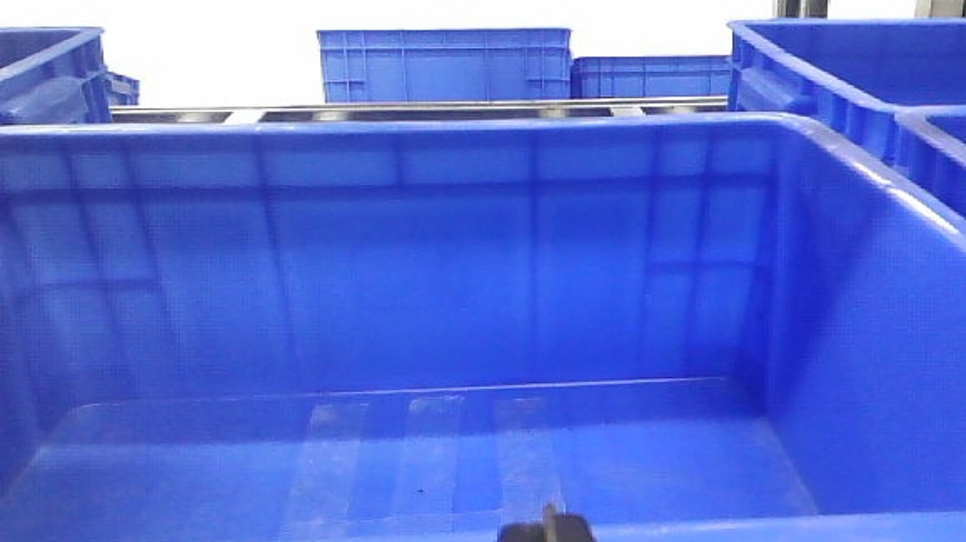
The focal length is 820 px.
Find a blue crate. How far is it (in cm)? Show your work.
Location: (369, 64)
Opposite edges: (323, 66), (570, 63)
Span in the image = sqrt((570 - 323)^2 + (66 - 63)^2) = 247 px
Real span: about 43.7 cm
Depth = focal length * real span / span in the image = 820 * 43.7 / 247 = 145.1 cm
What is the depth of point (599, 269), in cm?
46.4
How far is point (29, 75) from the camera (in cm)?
56.6
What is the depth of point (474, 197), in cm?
43.5
